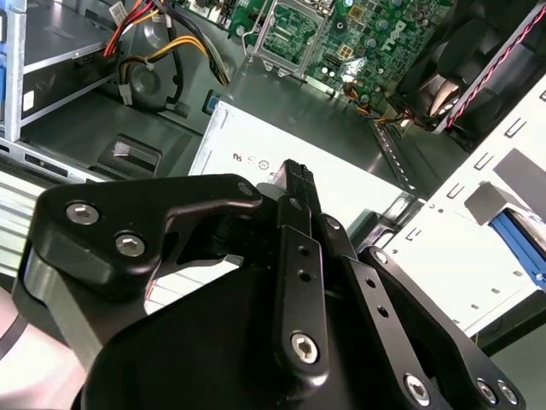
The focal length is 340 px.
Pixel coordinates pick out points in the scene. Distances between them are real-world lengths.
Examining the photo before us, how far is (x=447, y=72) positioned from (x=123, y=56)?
0.28 meters

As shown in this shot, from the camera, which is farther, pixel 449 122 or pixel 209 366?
pixel 449 122

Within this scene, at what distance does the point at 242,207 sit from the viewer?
107 mm

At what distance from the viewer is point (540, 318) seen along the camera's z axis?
65.32 inches

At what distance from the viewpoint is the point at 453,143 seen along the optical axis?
0.22 meters

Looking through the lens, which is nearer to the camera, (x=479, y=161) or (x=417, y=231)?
(x=479, y=161)

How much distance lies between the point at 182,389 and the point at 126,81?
1.099 ft

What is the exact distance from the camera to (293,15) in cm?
28.5

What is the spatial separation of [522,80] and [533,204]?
0.583 feet

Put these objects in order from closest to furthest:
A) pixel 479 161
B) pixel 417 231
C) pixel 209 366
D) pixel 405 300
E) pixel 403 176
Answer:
pixel 209 366 < pixel 405 300 < pixel 479 161 < pixel 417 231 < pixel 403 176

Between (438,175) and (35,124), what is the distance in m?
0.29

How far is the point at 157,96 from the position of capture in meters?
0.34

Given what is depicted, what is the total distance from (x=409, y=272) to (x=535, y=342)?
172.5 centimetres

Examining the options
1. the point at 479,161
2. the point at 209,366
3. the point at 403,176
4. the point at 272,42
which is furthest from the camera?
the point at 272,42

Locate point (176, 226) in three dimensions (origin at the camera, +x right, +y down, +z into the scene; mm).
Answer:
(-26, 6, 90)

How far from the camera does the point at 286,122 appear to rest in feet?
0.70

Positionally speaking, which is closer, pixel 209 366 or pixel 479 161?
pixel 209 366

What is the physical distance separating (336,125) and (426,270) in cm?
30.7

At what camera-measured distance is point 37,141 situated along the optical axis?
0.757 feet

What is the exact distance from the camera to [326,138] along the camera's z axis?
0.23 metres

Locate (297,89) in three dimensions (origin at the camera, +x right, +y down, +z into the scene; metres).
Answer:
(0.022, -0.097, 0.288)

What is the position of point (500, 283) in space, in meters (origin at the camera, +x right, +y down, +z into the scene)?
(0.324, 0.113, 0.473)

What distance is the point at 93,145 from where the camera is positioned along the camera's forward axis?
257 mm
